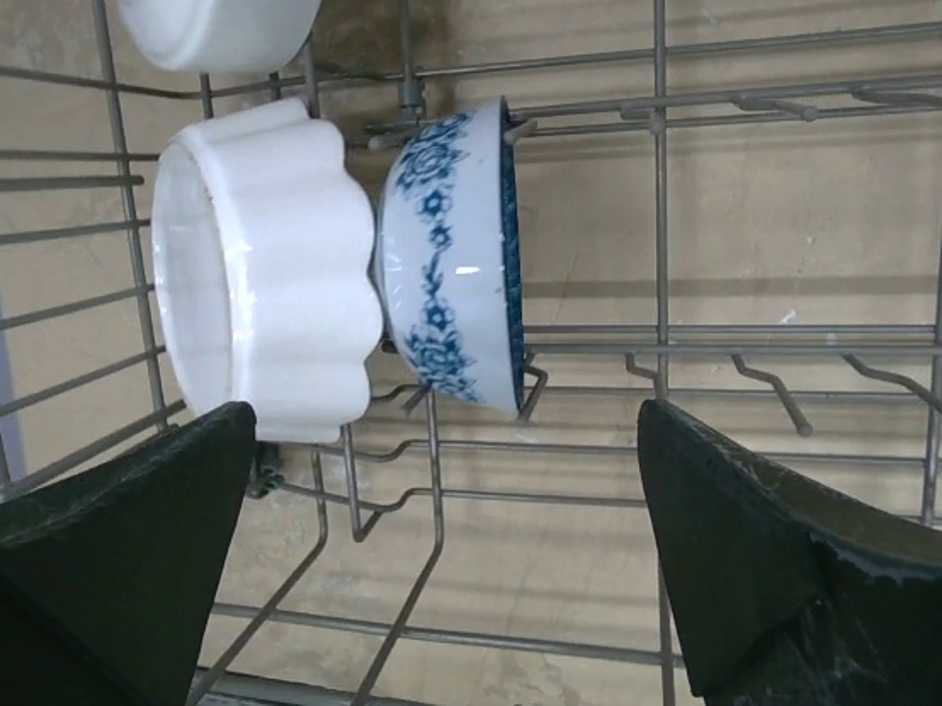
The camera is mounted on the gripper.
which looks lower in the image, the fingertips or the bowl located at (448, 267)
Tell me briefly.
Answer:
In the image, the fingertips appear lower than the bowl located at (448, 267).
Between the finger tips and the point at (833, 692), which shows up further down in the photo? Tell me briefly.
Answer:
In the photo, the point at (833, 692) appears further down.
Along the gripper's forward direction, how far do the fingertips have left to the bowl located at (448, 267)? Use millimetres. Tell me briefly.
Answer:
The bowl located at (448, 267) is 60 millimetres ahead.
